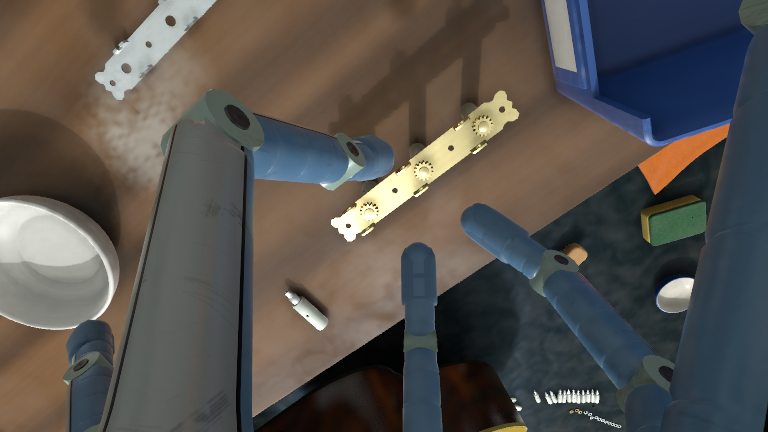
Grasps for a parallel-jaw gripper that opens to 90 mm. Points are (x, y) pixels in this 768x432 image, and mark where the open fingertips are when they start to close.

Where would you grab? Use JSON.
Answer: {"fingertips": [[290, 317], [323, 292]]}

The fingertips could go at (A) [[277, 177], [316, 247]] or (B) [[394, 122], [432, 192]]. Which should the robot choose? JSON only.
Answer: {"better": "B", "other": "misses"}

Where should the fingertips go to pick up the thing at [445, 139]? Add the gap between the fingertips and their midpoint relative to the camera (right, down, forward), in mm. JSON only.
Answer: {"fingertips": [[393, 129], [436, 183]], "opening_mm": 39, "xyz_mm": [17, -32, 233]}

